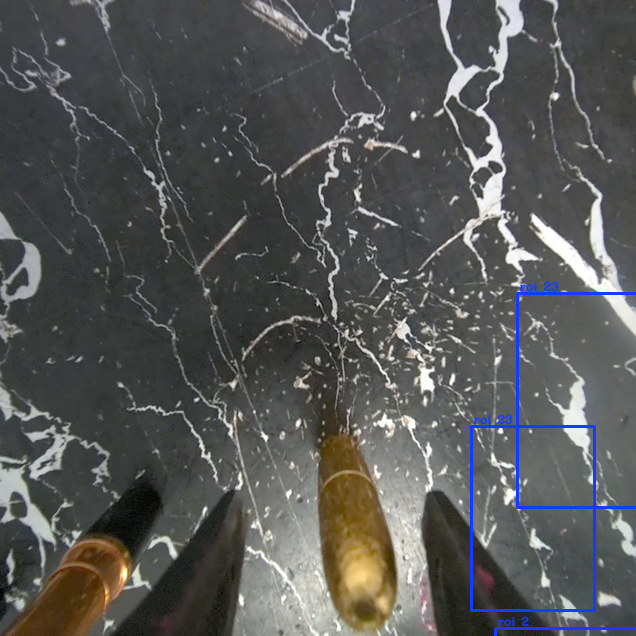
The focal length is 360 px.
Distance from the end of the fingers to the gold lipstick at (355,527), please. 0.9 cm.
